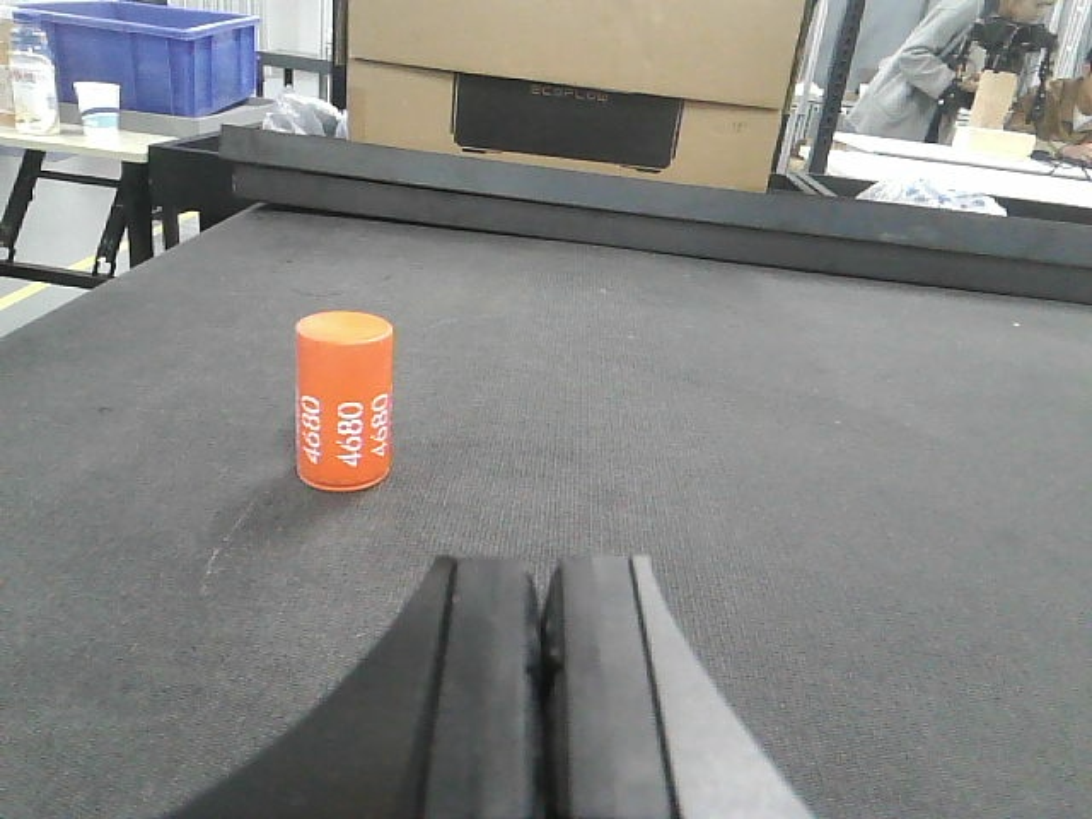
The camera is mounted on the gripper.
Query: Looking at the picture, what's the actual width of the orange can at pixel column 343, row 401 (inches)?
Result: roughly 1.8 inches
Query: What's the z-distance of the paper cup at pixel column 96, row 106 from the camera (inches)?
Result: roughly 57.3 inches
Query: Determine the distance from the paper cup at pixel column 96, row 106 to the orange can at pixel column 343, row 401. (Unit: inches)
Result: roughly 52.2 inches
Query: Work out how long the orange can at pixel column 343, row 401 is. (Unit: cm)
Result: roughly 8.9 centimetres
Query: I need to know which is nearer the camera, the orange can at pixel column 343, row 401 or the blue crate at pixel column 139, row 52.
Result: the orange can
